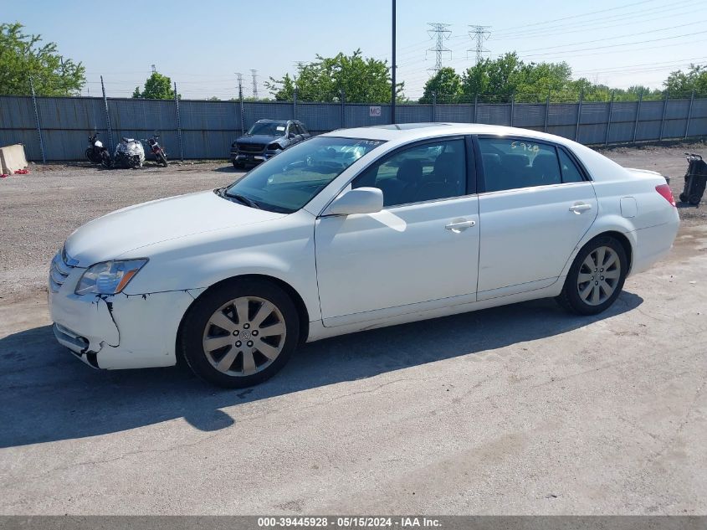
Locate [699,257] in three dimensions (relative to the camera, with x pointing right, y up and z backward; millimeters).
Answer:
(4438, 97, -7551)

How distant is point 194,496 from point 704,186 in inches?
459

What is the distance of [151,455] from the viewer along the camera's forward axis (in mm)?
3219

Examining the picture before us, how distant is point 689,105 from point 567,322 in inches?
1346

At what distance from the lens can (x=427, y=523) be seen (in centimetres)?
272

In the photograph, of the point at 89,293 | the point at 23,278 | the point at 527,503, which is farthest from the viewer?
the point at 23,278

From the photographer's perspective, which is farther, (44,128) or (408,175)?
(44,128)

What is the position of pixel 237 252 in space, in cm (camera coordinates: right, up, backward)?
(-75, 8, -379)

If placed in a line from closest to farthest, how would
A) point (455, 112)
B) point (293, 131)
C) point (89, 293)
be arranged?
point (89, 293) < point (293, 131) < point (455, 112)

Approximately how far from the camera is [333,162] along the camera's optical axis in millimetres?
4578

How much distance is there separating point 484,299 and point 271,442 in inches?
86.9

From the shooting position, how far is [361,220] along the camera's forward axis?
4.16 m

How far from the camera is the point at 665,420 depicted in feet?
11.9

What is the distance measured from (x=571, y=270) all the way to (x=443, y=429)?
2.34 m

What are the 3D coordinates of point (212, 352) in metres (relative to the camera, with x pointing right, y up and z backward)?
(-0.92, -0.58, -3.87)

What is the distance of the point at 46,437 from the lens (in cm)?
337

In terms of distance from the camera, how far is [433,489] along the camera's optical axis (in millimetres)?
2963

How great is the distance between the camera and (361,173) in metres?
4.30

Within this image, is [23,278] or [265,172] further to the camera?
[23,278]

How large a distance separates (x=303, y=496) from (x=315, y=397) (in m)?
1.04

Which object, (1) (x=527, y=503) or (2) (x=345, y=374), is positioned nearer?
(1) (x=527, y=503)

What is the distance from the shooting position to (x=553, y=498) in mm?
2898

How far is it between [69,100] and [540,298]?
2124cm
